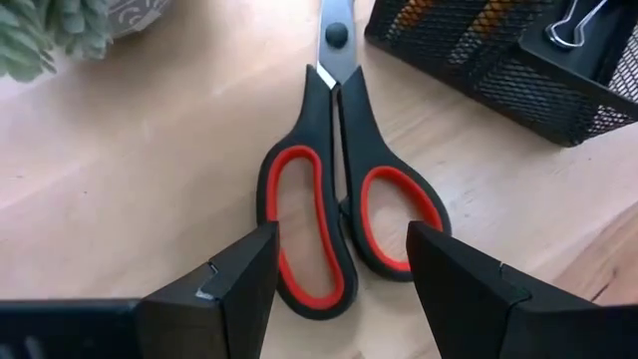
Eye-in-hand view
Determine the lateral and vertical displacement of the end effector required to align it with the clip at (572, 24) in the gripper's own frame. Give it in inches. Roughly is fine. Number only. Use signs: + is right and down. (+4, -3)
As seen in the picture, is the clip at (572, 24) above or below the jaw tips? Above.
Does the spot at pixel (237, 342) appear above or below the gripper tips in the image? Below.
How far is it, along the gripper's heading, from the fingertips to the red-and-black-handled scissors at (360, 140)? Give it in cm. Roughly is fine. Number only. 4
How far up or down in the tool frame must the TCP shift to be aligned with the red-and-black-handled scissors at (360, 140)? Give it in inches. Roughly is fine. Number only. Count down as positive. -1
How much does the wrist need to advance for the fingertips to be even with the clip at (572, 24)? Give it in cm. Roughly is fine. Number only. 7
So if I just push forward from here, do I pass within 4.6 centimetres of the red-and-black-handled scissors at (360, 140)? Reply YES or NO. YES.
